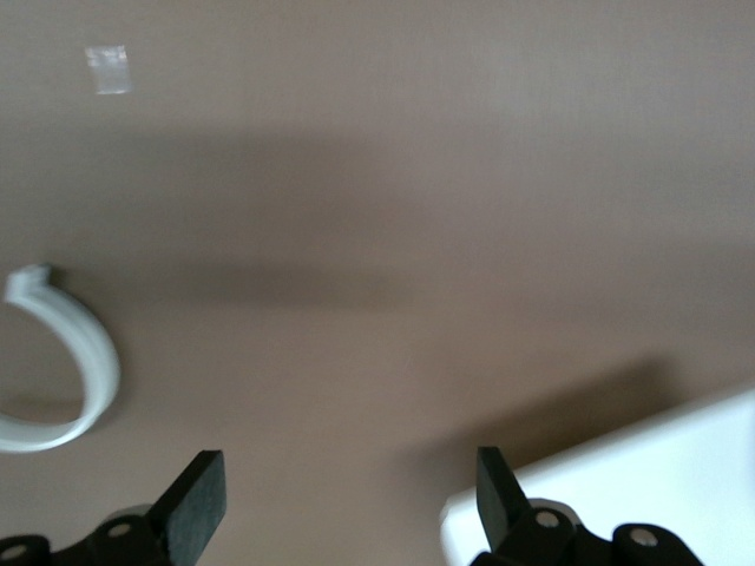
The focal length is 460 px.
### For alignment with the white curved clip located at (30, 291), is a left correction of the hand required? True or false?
True.

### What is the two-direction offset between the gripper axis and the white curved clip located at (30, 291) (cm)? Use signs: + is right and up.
-26.7, 4.2

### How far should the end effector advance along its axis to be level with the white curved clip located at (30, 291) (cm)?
19.7

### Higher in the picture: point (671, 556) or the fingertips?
The fingertips.

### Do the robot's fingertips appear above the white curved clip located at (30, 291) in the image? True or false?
False.

